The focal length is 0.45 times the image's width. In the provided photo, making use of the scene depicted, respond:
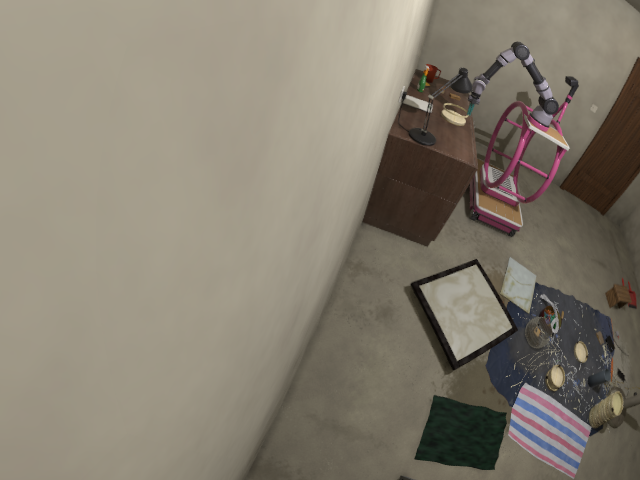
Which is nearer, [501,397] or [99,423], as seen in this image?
[99,423]

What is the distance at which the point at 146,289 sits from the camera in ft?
0.423

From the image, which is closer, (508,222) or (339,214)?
(339,214)

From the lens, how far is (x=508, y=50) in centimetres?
122.5

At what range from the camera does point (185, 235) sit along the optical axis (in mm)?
150

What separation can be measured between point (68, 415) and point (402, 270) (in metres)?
1.941

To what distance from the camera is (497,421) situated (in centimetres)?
127.5

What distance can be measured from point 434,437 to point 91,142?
5.835ft

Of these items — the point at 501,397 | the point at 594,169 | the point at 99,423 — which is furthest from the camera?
the point at 594,169

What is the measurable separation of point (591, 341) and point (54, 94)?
304.9 centimetres

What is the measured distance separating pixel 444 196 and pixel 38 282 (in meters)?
1.825

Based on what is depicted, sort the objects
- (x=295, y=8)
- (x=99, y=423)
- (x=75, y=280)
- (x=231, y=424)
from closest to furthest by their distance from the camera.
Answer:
(x=75, y=280), (x=99, y=423), (x=295, y=8), (x=231, y=424)

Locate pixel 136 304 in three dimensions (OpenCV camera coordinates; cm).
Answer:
(-9.4, 3.3, 12.3)

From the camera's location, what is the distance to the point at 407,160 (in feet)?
5.148

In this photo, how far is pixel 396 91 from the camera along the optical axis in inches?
43.87

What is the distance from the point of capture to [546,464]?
104.3cm

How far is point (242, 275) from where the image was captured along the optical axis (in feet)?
0.838

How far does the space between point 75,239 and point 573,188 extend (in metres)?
4.453

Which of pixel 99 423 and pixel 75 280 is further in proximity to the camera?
pixel 99 423

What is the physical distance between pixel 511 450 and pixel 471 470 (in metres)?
0.323

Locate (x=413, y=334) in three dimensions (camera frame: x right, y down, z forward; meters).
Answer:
(0.572, 0.578, 1.621)

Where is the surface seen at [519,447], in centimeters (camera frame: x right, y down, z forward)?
(126.5, 131.6, 115.3)

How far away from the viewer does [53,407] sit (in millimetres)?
71
